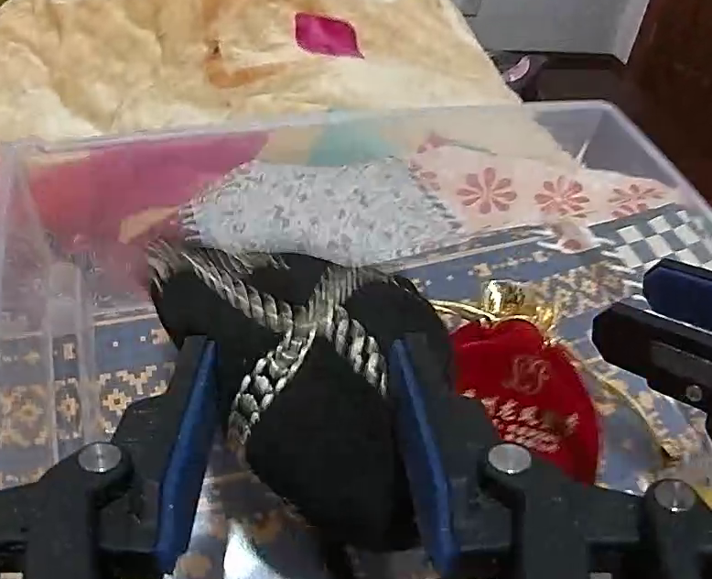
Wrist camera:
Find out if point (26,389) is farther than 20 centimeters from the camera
no
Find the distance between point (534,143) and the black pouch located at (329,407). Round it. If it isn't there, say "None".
about 18 centimeters
